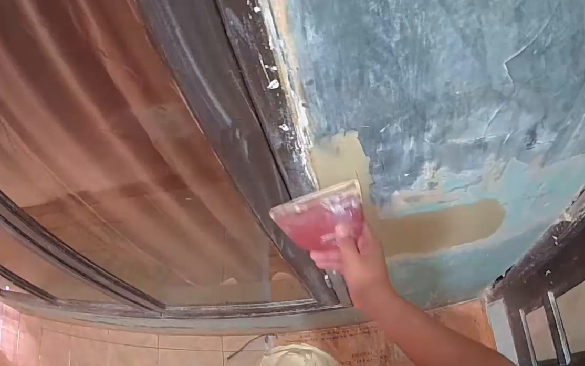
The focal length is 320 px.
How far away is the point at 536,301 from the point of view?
855 mm

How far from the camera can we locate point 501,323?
1079 mm

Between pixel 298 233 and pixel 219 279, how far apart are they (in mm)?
1205

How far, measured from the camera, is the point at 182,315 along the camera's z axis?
111.4cm

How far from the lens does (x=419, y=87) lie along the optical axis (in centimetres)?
31.4

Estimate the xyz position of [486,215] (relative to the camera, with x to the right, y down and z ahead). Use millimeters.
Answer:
(390, 72, 568)

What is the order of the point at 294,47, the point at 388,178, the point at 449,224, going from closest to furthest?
the point at 294,47 < the point at 388,178 < the point at 449,224

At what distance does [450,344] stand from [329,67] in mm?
361

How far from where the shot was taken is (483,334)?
1.168m

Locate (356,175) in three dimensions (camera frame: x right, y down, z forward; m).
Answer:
(0.086, -0.010, 0.434)

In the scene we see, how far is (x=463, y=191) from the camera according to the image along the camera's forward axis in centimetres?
48.1

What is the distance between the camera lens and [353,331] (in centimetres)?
133.2

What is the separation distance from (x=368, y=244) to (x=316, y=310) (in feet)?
2.365

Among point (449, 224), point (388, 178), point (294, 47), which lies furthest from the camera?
point (449, 224)

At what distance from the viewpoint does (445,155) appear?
405mm

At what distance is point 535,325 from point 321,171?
109.1cm

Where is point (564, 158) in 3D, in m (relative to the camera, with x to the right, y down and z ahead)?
(0.473, -0.038, 0.417)

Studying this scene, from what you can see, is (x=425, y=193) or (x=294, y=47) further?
(x=425, y=193)

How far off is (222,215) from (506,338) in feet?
4.209

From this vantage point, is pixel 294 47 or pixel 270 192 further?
pixel 270 192

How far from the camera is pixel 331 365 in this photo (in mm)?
469

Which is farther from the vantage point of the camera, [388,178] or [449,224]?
[449,224]

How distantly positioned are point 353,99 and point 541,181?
0.439 m
